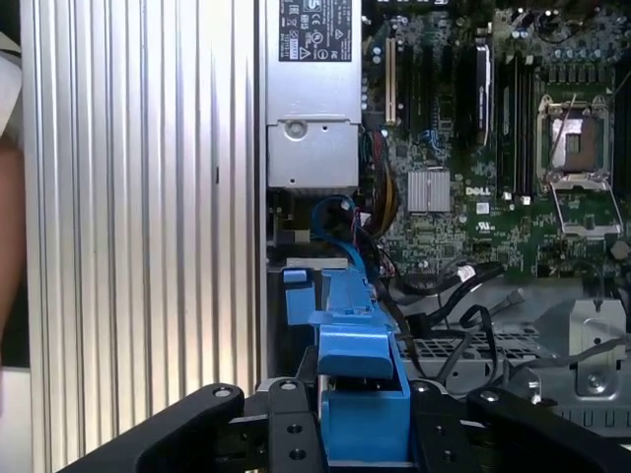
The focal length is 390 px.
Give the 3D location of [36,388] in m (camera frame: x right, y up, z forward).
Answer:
(-0.327, -0.173, 0.451)

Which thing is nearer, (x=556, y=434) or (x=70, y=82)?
(x=556, y=434)

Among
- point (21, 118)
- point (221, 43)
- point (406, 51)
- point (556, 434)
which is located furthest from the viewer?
point (21, 118)

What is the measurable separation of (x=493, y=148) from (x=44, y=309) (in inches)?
21.06

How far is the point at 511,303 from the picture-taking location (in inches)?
16.37

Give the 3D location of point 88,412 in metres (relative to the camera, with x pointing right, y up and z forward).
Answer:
(-0.266, -0.200, 0.450)

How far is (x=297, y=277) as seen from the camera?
27.8cm

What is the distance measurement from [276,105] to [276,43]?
0.04m

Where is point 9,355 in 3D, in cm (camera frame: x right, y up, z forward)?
(-48.0, -17.9, 60.3)

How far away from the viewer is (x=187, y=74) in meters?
0.44

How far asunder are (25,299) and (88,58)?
387 millimetres

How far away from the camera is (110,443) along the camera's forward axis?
8.4 cm

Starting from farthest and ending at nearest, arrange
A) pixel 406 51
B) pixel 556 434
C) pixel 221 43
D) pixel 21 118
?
1. pixel 21 118
2. pixel 221 43
3. pixel 406 51
4. pixel 556 434

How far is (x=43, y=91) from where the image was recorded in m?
0.44

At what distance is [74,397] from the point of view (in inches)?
17.71

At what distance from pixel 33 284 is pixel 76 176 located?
0.14 meters

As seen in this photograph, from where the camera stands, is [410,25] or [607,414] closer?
[607,414]

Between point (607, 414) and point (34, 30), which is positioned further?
point (34, 30)

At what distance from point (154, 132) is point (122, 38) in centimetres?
11.2

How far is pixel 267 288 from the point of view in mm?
294

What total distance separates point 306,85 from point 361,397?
22.0 cm

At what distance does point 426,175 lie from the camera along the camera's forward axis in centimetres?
40.0

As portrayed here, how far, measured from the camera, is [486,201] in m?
0.41
